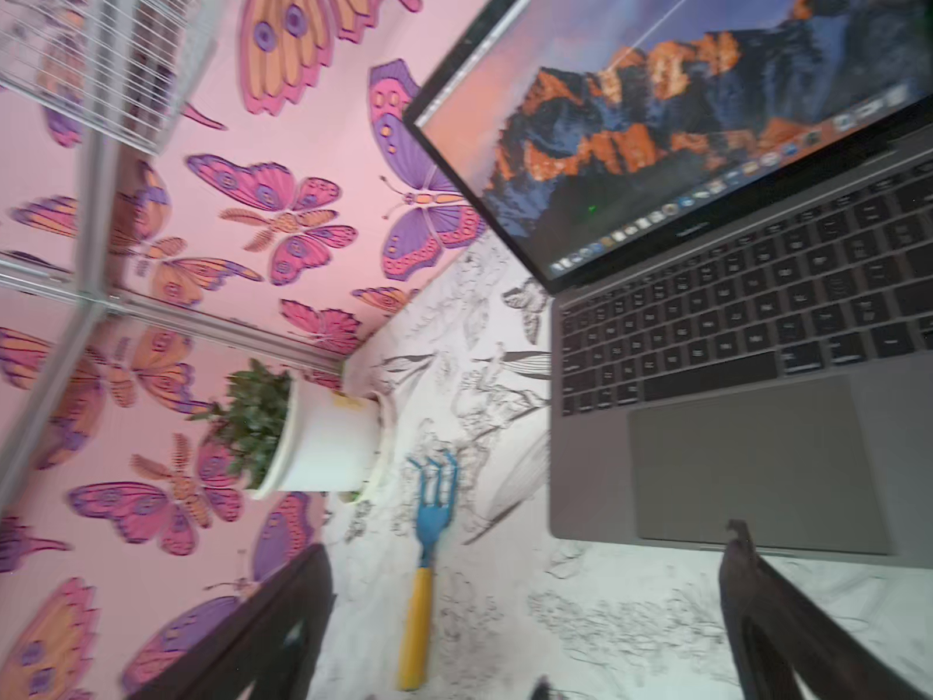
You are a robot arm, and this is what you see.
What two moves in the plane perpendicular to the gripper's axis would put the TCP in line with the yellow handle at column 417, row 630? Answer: You'd move 0.111 m left and 0.345 m down.
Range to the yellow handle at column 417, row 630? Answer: The depth is 0.410 m.
